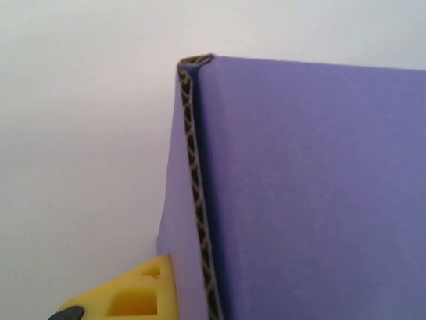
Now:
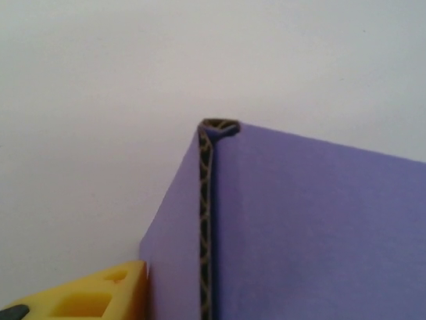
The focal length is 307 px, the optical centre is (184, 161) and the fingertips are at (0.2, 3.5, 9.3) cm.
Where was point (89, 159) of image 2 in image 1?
[87, 145]
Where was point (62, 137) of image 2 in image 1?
[58, 128]
